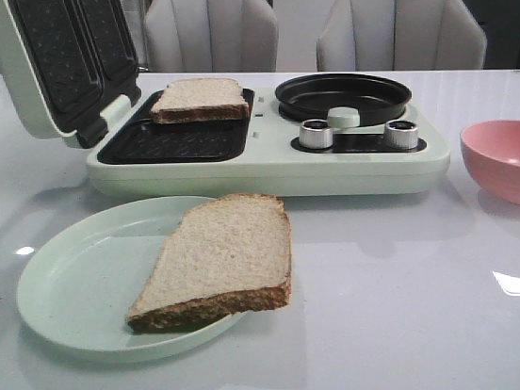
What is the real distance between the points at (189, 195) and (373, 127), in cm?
20.8
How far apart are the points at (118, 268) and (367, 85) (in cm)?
39.8
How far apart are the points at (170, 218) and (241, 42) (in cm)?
146.1
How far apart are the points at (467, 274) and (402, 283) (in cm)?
5.5
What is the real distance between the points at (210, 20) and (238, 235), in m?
1.59
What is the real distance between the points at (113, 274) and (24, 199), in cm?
19.7
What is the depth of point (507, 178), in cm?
42.2
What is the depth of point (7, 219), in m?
0.45
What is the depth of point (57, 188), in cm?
50.9
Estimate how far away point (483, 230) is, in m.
0.43
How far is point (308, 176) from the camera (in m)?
0.43
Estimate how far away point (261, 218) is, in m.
0.38
